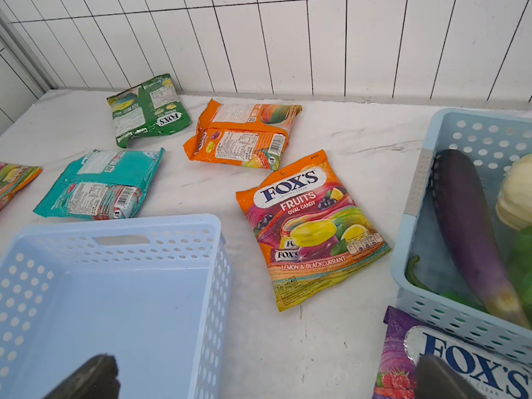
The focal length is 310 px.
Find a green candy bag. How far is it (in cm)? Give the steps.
Location: (147, 108)
Opposite edges: (113, 125), (178, 99)
Apparent size = √((178 − 113)² + (125 − 99)²) = 70 px
Physical size ≈ 12.9 cm
Depth = focal length × physical size / apparent size = 310 × 12.9 / 70 = 57.1 cm
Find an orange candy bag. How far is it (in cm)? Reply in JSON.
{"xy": [243, 133], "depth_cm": 47.6}
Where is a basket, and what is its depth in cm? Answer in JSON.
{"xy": [120, 288], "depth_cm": 38.0}
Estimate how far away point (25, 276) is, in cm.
35.7
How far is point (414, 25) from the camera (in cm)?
42.8
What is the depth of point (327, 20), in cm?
46.4
